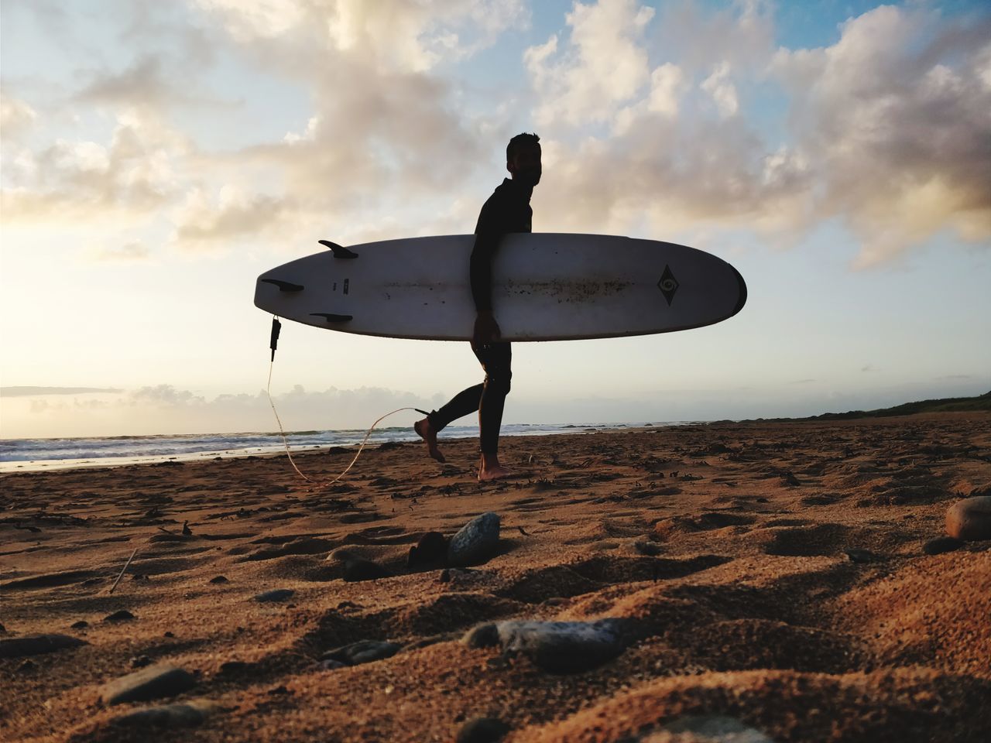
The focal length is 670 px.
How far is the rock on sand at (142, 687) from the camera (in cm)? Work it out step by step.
Edge pixels: (100, 698), (195, 679)
Physical size ≈ 17.5 cm
Size in the image = √((195 − 100)² + (698 − 679)²) = 97 px
Depth = focal length × physical size / size in the image = 670 × 17.5 / 97 = 120.9 cm
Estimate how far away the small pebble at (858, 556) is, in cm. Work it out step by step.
Edge pixels: (846, 555), (876, 555)
Physical size ≈ 8.8 cm
Size in the image = 876 − 846 = 30 px
Depth = focal length × physical size / size in the image = 670 × 8.8 / 30 = 196.5 cm
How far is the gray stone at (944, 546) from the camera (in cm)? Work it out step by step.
Edge pixels: (922, 550), (961, 541)
Physical size ≈ 11.8 cm
Size in the image = √((961 − 922)² + (550 − 541)²) = 40 px
Depth = focal length × physical size / size in the image = 670 × 11.8 / 40 = 197.7 cm
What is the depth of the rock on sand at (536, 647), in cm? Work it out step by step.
Edge pixels: (463, 643), (625, 641)
Physical size ≈ 29.5 cm
Size in the image = √((625 − 463)² + (643 − 641)²) = 162 px
Depth = focal length × physical size / size in the image = 670 × 29.5 / 162 = 122.0 cm
